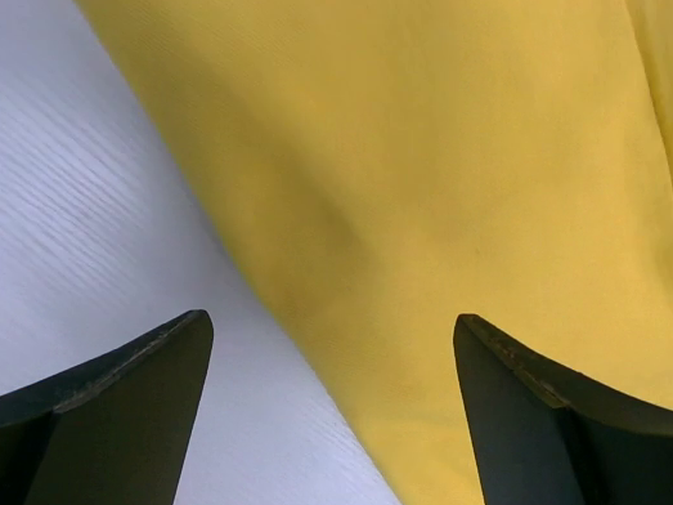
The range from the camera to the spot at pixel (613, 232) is 10.1 inches.
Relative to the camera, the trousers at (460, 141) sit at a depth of 8.6 inches.
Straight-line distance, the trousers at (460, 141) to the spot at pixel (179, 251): 5.0 inches.
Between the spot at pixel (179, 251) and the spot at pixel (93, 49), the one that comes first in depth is the spot at pixel (93, 49).
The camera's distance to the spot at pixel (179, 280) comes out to 8.1 inches.
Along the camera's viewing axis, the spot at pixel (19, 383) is 8.0 inches out.
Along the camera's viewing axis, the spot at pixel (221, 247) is 8.1 inches out.
